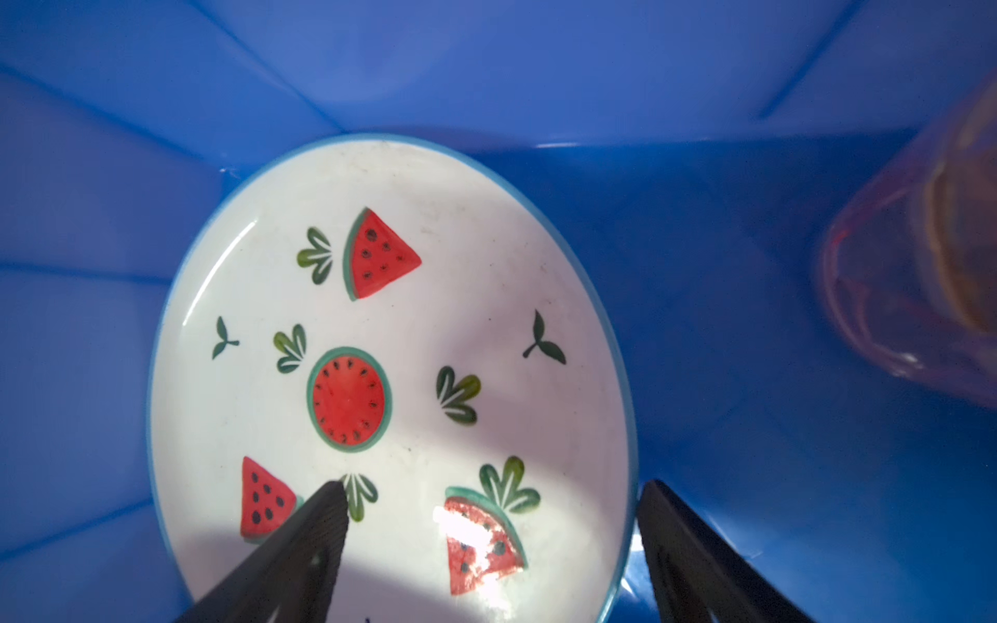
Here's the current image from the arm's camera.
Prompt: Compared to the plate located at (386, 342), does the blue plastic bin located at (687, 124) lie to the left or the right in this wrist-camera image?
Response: right

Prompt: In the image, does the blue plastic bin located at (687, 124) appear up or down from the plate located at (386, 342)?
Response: up

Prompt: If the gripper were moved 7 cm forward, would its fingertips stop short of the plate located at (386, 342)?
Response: no

